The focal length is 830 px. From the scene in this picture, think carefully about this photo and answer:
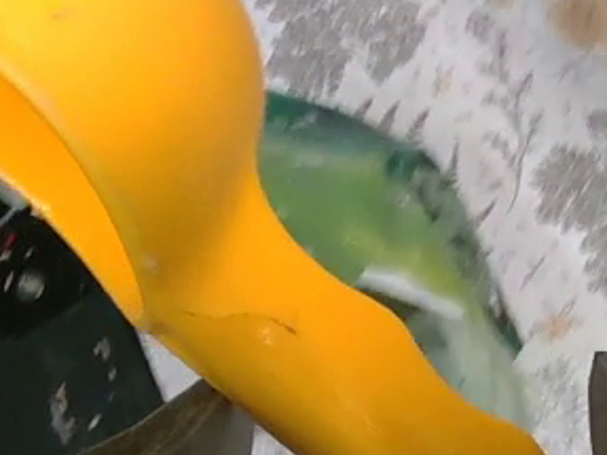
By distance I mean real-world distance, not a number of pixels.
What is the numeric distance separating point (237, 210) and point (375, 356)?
2.8 centimetres

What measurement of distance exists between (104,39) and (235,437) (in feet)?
0.214

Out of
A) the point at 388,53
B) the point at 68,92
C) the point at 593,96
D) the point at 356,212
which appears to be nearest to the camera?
the point at 68,92

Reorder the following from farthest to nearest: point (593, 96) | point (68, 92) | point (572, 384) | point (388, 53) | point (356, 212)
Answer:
point (388, 53)
point (593, 96)
point (572, 384)
point (356, 212)
point (68, 92)

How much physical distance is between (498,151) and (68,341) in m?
0.299

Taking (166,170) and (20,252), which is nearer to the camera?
(166,170)

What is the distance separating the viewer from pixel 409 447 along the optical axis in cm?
11.9

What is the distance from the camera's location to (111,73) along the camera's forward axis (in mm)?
101

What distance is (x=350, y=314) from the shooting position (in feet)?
0.395

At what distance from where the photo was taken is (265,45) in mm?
559

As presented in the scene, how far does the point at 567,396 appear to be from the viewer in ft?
1.425

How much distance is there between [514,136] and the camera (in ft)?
1.581

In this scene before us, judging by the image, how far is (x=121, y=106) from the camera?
0.333 feet

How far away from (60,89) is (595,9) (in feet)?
1.473

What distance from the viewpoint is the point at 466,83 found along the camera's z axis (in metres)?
0.501

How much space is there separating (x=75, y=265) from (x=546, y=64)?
0.326 m

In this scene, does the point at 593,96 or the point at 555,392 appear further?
the point at 593,96

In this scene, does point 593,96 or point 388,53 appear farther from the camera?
point 388,53

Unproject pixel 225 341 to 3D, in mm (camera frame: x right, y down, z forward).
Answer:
(-11, 16, 118)

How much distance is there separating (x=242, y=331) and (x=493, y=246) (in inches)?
14.64

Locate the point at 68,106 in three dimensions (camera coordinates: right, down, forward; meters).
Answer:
(-0.026, -0.013, 0.099)

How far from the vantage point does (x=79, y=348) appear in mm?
555

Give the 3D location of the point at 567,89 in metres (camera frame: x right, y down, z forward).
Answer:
(0.156, -0.081, 0.477)
